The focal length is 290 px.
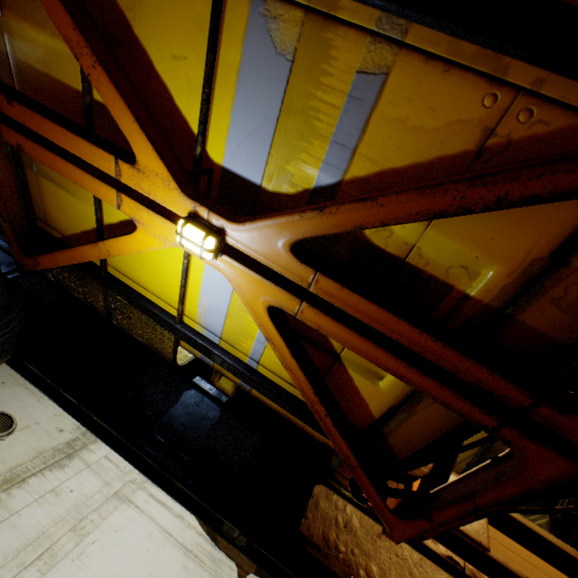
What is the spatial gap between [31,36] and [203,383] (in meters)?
2.36

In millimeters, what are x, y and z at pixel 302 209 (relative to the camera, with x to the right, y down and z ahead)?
(49, -276, 1011)

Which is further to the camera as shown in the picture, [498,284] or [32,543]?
[32,543]

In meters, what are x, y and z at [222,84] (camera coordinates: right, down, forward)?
(-0.25, -0.76, 1.08)

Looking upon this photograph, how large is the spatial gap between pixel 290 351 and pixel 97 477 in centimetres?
705

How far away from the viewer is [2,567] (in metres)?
4.06

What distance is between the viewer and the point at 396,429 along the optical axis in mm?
1495

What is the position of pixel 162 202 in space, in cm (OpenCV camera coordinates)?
(-56, -38, 127)

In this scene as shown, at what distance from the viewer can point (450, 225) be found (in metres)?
0.96

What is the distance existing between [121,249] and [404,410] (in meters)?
1.68

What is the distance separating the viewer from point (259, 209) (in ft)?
4.11

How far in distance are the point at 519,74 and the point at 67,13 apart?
149 centimetres

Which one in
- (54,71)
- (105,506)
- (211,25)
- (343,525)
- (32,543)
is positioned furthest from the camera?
(105,506)

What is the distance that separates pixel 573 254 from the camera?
0.86m

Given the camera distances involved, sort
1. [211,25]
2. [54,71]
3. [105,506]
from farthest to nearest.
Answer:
1. [105,506]
2. [54,71]
3. [211,25]

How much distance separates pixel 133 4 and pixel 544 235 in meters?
1.64

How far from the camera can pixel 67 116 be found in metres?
1.50

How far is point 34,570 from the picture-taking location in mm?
4211

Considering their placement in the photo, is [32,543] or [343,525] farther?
[32,543]

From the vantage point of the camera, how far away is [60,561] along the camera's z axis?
4.45 metres

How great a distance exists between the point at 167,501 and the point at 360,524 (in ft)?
19.6

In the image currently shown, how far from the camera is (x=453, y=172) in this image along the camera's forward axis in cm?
89

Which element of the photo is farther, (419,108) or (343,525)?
(343,525)
